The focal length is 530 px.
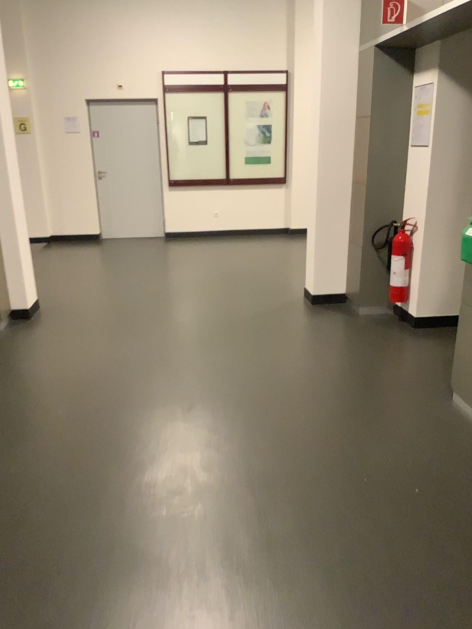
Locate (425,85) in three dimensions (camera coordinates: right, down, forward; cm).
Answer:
(139, -162, 385)

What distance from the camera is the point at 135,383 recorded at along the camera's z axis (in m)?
3.29

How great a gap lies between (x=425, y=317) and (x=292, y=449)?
205 centimetres

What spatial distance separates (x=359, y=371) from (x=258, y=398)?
2.48 ft

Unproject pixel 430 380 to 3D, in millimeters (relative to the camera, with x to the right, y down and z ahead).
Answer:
(1212, 455, 3268)

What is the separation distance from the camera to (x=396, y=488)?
88.7 inches

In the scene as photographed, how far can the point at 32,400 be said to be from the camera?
10.2 feet

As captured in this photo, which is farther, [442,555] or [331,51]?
[331,51]

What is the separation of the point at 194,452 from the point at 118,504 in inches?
19.1

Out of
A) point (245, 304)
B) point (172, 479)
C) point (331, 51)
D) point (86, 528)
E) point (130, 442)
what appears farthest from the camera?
point (245, 304)

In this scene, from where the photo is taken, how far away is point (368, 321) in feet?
14.1

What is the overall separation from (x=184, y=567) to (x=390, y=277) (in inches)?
117

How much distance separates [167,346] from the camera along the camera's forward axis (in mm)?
3867

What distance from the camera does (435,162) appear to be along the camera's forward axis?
375cm

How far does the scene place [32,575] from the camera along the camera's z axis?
6.00 feet

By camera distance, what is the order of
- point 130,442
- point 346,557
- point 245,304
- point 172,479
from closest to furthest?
point 346,557 < point 172,479 < point 130,442 < point 245,304

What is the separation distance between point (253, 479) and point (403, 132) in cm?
295

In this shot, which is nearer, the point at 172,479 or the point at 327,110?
the point at 172,479

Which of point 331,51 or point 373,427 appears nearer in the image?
point 373,427

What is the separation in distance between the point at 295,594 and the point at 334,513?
1.42 ft

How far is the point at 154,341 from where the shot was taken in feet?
13.0

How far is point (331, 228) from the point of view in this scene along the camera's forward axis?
4.53 meters

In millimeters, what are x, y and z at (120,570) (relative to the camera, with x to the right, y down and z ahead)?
(-403, 924, 1851)
